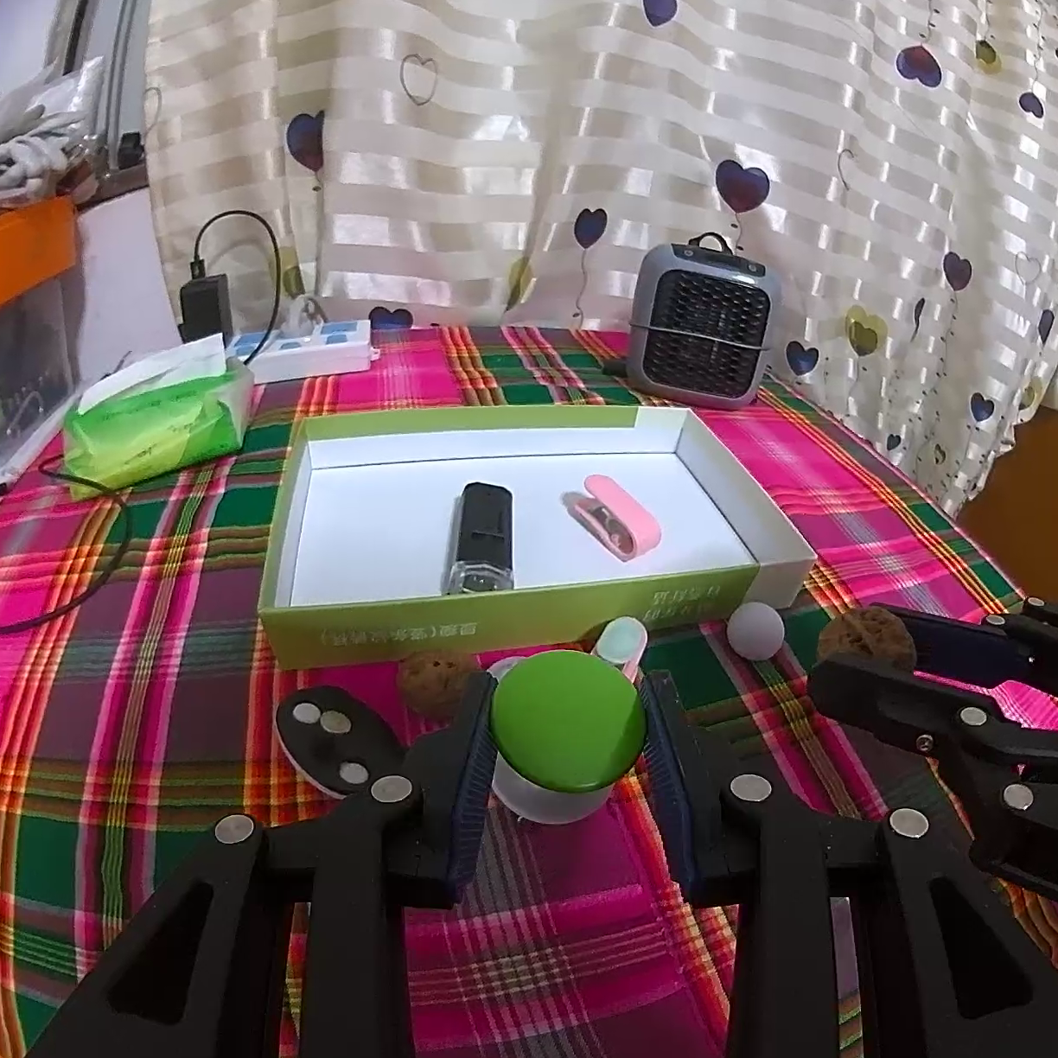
1. Interpolating halfway from the white power strip at (340, 347) toward the green tissue pack at (176, 410), is the new point to the left or right of where you started?
[A] right
[B] left
[B]
2. Which side, left or right, should the arm veer to avoid clipping the white power strip at (340, 347)?
[A] left
[B] right
[B]
3. If the green tissue pack at (176, 410) drifted to the left in the image and the pink clip at (613, 515) didn't move, would the two get closer horizontally?
[A] yes
[B] no
[B]
4. A robot ignoring depth compares the image sizes of the white power strip at (340, 347) and the pink clip at (613, 515). Would it underestimate or overestimate the true size of the pink clip at (613, 515) relative to the white power strip at (340, 347)?
[A] overestimate
[B] underestimate
[A]
